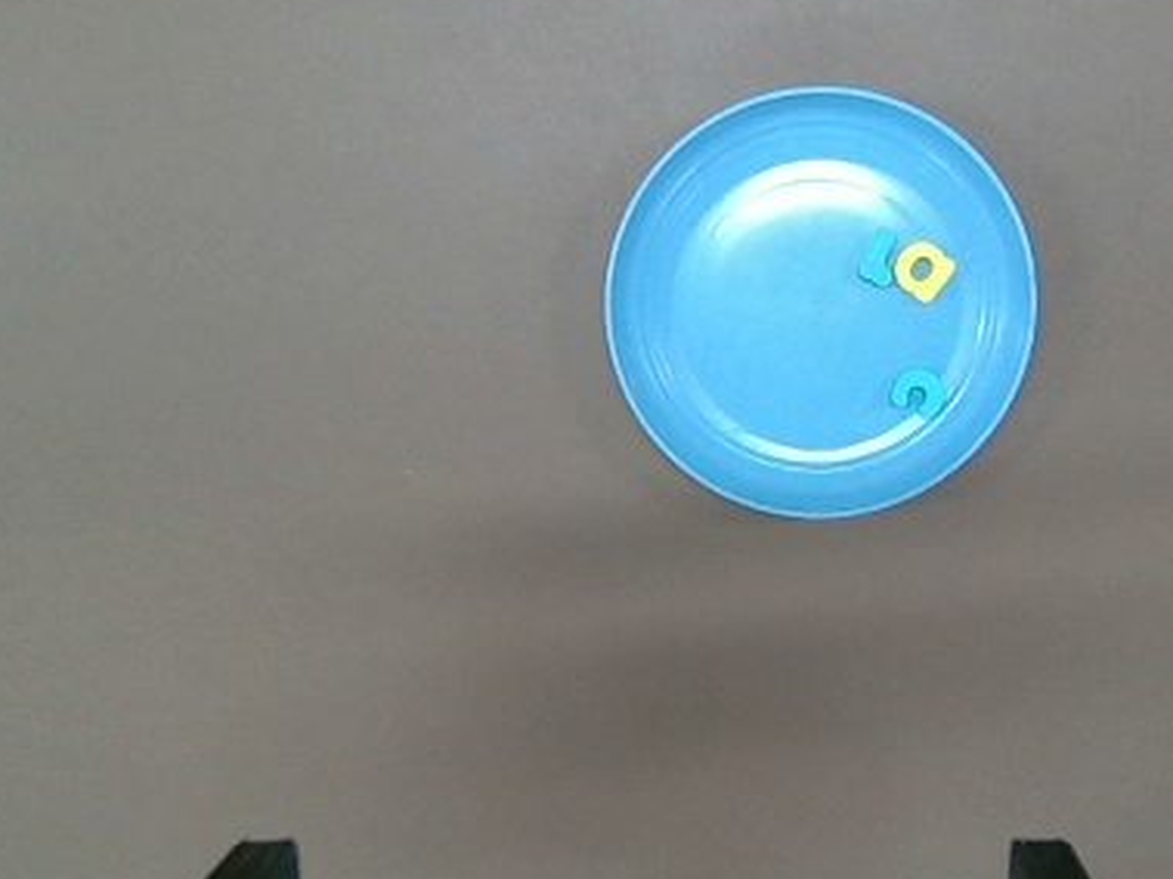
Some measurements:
The camera's distance to the blue plate at (824, 258) comes out to 22.2 inches.
Side to side, the width of the blue plate at (824, 258) is about 7.7 inches.
